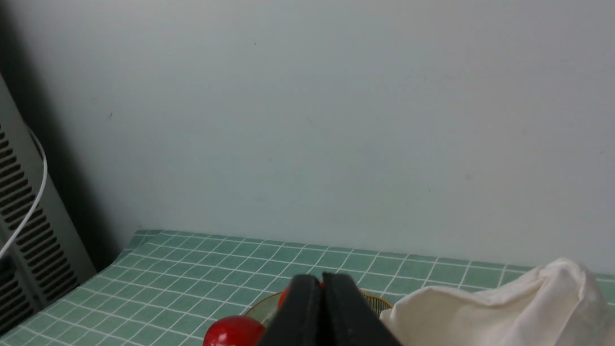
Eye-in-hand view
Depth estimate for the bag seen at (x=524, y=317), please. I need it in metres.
Close to 0.38 m.
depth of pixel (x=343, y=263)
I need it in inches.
Somewhere near 33 in.
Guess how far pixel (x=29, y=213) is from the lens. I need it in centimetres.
Depth: 106 cm.
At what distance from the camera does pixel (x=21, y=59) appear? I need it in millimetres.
Its depth is about 1107 mm.
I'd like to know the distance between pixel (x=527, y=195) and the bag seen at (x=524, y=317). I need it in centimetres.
About 31 cm, straight-line.
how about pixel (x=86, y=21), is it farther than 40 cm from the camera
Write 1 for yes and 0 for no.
1
